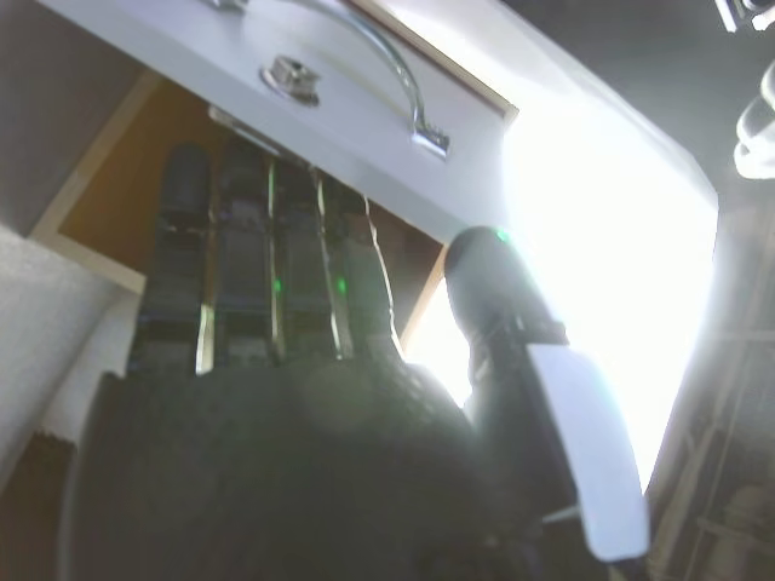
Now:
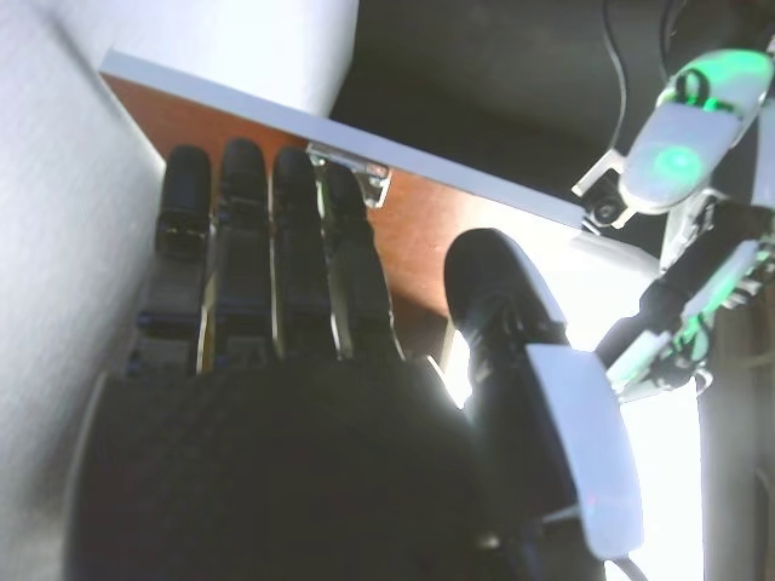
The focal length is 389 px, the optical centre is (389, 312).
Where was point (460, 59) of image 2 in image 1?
out of view
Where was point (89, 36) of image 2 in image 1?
out of view
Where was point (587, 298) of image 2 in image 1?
[625, 193]
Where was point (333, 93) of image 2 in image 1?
out of view
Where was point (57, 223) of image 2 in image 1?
out of view
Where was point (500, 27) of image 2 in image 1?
out of view
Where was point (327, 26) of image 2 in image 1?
out of view
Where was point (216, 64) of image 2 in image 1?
out of view
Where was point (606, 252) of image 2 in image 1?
[658, 151]
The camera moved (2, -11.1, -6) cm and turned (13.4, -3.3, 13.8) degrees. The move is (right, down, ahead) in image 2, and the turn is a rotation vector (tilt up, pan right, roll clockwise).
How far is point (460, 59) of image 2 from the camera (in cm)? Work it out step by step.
In image 1: out of view, so can't triangulate
Estimated depth ≈ 68.1 cm
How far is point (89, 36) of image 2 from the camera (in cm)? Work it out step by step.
In image 1: out of view, so can't triangulate
Estimated depth ≈ 17.4 cm
